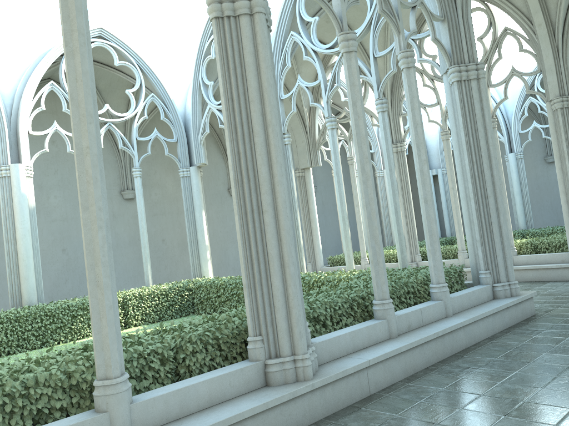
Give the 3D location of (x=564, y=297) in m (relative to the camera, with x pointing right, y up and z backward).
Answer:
(5.11, -1.54, -8.99)

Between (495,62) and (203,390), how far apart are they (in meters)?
11.4

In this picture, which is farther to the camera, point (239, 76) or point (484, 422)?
point (239, 76)

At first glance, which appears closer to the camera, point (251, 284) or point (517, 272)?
point (251, 284)

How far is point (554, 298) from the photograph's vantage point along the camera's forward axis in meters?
8.95

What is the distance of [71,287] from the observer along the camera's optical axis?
51.3 feet

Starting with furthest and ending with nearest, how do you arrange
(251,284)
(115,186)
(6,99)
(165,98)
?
1. (115,186)
2. (165,98)
3. (6,99)
4. (251,284)

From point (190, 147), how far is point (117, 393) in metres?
11.3

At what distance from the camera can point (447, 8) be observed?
7899 millimetres

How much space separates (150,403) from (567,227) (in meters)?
10.5

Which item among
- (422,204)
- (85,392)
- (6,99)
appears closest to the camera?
(85,392)

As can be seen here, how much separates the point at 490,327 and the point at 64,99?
35.1 feet

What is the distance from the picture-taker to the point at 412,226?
1418cm

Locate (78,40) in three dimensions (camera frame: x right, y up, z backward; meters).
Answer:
(-1.54, 1.30, -3.69)

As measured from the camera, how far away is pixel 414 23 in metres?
7.26

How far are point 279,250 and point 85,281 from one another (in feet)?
43.2

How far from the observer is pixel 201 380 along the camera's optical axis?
4.04m

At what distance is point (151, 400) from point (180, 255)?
49.0 ft

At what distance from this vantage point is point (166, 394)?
380 cm

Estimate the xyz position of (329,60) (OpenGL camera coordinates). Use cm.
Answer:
(147, 502, -1622)

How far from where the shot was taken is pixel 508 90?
21.2 m

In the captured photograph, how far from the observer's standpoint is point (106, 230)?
370 centimetres
